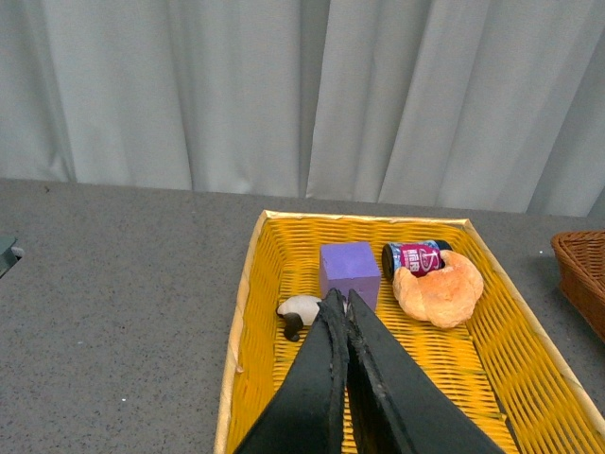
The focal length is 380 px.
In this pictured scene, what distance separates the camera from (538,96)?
541 mm

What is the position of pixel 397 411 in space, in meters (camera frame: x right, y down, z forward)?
(0.016, 0.029, 0.061)

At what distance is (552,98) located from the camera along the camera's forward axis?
1.789 feet

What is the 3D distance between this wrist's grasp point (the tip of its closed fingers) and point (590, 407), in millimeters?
306

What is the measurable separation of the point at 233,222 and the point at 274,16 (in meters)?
0.288

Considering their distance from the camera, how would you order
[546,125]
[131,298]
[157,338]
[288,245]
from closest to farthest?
[157,338] < [131,298] < [288,245] < [546,125]

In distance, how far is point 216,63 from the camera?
541mm

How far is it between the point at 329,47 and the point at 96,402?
471mm

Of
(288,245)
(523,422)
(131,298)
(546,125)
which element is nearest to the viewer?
(523,422)

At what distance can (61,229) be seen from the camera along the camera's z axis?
540 millimetres

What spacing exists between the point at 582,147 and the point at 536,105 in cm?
13.5

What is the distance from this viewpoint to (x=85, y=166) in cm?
62.9

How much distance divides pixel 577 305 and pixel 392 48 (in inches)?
16.10

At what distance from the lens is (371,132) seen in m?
0.586

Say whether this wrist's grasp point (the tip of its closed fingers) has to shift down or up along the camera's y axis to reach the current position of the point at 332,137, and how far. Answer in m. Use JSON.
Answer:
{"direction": "up", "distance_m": 0.161}

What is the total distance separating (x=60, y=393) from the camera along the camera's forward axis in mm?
342

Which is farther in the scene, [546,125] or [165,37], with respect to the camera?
[546,125]

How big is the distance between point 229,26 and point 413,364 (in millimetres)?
544

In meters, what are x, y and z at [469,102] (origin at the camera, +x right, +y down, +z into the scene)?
(0.250, -0.195, 0.560)

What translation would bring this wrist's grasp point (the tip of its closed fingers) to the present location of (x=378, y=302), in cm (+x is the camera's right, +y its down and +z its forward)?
(8.1, 6.4, 34.9)

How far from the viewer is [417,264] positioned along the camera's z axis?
0.451 metres

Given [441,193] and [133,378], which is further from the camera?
[441,193]

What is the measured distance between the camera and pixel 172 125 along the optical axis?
0.577 meters

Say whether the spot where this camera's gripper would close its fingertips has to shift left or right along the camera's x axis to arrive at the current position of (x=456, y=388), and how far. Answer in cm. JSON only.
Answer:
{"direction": "right", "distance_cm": 13.9}

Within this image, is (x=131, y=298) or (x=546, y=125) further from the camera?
(x=546, y=125)

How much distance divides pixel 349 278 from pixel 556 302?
0.292 metres

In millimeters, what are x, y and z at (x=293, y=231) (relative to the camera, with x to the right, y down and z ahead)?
(-11, -2, 499)
